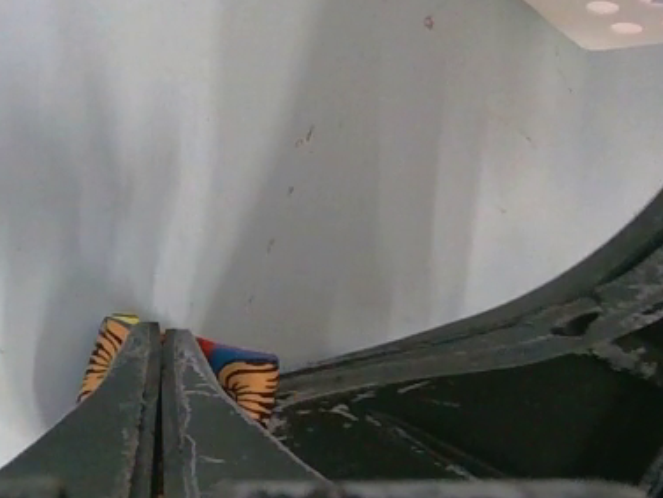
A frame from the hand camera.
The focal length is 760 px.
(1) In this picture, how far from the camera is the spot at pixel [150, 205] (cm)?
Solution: 16.9 centimeters
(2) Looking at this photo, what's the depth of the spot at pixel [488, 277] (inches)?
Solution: 10.2 inches
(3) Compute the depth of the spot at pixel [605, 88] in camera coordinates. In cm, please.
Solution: 29.9 centimeters
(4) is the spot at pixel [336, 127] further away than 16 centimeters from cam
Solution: yes
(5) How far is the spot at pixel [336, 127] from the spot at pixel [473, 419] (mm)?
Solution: 85 millimeters
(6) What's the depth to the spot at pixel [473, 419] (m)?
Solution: 0.165 meters
